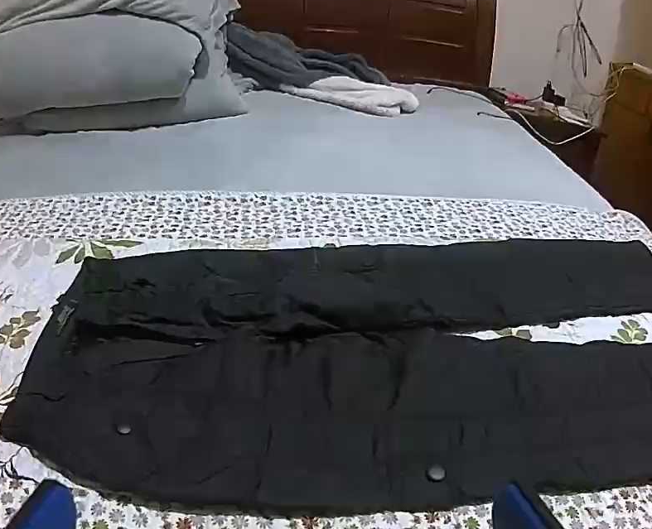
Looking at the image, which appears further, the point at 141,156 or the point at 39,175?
the point at 141,156

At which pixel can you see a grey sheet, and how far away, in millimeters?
[265,150], 1144 millimeters

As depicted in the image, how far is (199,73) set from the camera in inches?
50.15

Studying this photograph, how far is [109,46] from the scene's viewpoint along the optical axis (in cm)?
112.3

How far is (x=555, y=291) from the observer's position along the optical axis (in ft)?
2.181

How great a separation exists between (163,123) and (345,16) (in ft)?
3.350

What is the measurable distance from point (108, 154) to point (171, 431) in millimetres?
871

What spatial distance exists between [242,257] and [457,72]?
1657mm

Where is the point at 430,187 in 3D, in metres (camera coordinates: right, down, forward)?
(0.209, -0.158, 1.009)

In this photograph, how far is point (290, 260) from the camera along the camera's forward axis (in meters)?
0.709

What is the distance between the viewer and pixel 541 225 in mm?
892

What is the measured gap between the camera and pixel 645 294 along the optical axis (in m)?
0.683

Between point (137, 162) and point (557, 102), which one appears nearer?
point (137, 162)

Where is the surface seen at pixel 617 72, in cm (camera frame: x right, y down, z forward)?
(143.8, -100.1, 210.9)

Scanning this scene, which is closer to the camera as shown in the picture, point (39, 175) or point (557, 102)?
point (39, 175)

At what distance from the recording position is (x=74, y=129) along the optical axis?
4.011 feet

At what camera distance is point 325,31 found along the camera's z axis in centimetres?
191.4

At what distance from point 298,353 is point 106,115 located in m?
1.020
